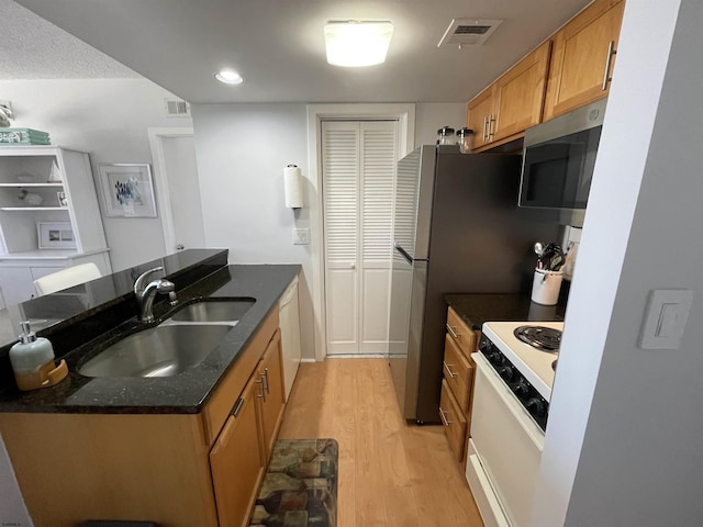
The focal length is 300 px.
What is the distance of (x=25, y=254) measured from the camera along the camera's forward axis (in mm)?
3039

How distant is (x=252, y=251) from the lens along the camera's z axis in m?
2.56

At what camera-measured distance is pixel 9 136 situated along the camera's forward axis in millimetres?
2789

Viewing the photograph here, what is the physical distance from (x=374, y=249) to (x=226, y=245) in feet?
4.21

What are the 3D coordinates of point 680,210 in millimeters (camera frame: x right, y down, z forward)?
(597, -97, 537)

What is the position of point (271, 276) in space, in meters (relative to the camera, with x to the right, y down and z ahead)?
(-0.61, 0.10, 2.26)

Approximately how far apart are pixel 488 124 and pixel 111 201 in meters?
3.68

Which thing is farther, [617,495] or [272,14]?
[272,14]

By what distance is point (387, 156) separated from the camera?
8.15ft

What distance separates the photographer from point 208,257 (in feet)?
7.38

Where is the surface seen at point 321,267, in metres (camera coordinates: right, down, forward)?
(-0.27, 0.03, 2.60)

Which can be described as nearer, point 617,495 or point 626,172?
point 626,172

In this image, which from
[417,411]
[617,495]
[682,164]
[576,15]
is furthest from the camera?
[417,411]

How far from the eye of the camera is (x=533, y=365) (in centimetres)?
102

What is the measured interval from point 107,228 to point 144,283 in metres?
2.46

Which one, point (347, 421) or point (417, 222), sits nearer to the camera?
point (417, 222)

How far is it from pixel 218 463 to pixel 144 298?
0.87m

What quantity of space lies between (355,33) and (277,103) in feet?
3.94

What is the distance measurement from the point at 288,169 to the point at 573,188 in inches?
72.1

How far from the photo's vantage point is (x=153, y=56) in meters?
1.53

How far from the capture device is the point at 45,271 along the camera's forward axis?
2.98 meters

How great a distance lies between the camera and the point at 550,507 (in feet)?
2.50

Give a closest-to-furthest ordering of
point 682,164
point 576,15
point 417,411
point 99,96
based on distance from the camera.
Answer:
point 682,164
point 576,15
point 417,411
point 99,96
